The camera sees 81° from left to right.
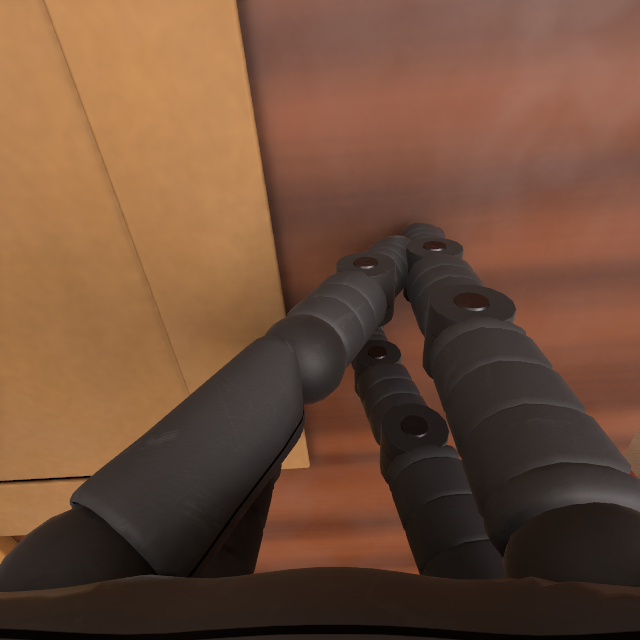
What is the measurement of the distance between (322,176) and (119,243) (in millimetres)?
76

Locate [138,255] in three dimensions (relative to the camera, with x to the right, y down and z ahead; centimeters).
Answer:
(-6.5, -2.3, 13.4)

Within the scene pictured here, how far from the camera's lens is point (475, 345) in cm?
6.7

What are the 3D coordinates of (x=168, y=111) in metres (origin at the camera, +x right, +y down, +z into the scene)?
(-0.045, -0.061, 0.110)

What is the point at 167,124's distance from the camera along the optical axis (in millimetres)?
112

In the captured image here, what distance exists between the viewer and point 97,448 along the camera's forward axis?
0.634 ft

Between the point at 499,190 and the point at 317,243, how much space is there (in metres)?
0.065

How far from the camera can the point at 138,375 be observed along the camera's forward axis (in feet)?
0.548

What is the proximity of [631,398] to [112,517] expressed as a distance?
0.221 metres

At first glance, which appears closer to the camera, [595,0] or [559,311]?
[595,0]

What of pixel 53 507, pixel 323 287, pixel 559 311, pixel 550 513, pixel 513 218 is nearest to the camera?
pixel 550 513

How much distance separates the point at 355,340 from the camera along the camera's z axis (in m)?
0.082

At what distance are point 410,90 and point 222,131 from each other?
0.058 meters

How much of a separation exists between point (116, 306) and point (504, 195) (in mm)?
150

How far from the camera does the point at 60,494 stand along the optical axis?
0.210 meters

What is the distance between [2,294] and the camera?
145 millimetres

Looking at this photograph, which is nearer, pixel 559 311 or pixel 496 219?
pixel 496 219

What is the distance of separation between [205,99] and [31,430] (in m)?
0.179

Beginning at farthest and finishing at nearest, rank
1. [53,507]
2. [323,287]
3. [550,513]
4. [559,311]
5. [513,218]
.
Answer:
[53,507] → [559,311] → [513,218] → [323,287] → [550,513]

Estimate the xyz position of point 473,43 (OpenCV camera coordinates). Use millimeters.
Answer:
(44, -79, 107)

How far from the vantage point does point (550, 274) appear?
0.476 feet

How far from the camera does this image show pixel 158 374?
0.167m

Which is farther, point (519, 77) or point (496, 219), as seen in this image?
point (496, 219)
